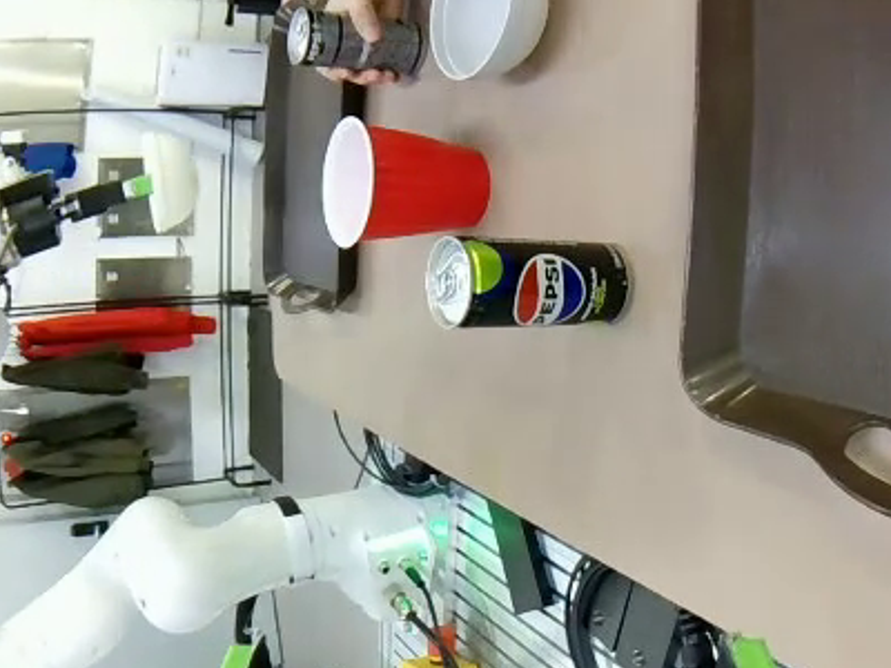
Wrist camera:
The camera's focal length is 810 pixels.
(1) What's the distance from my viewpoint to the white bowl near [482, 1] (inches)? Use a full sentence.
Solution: The white bowl near [482, 1] appears at a camera distance of 21.9 inches.
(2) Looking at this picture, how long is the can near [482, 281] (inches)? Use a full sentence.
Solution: The real-world length of the can near [482, 281] comes to approximately 4.8 inches.
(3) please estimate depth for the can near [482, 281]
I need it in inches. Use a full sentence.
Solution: The camera is separated from the can near [482, 281] by 16.7 inches.
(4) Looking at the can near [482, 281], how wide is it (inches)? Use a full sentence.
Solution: The true width of the can near [482, 281] is 1.8 inches.
